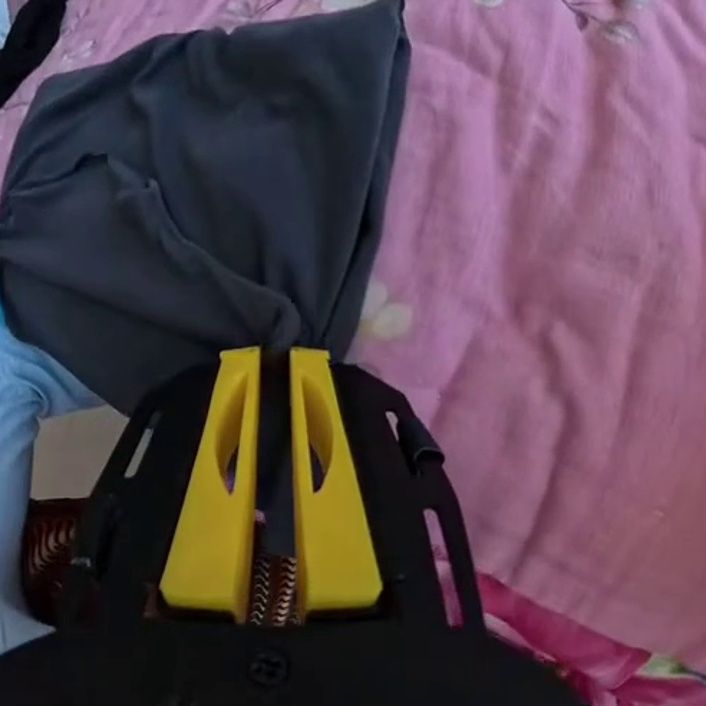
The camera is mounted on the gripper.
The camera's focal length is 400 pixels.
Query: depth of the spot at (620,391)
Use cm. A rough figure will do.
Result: It's roughly 14 centimetres from the lens.
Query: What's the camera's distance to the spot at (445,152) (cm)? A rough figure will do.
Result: It's about 18 centimetres away.
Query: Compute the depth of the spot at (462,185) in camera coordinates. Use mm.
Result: 173 millimetres or so.
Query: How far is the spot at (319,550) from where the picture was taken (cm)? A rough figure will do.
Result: I'd say 6 centimetres.
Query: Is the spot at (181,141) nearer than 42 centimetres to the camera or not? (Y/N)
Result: Y
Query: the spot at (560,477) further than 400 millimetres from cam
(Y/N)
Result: N
